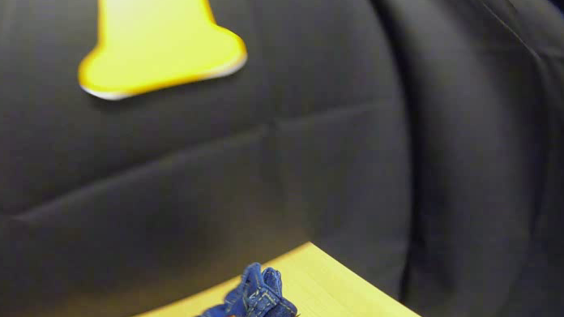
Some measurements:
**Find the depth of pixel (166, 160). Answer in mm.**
About 231 millimetres

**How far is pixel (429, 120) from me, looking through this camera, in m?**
About 0.374 metres

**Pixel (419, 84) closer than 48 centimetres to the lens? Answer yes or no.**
Yes

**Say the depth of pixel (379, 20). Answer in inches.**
About 13.4 inches

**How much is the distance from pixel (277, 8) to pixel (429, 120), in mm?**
About 292 millimetres

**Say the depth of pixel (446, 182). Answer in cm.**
About 38.3 centimetres

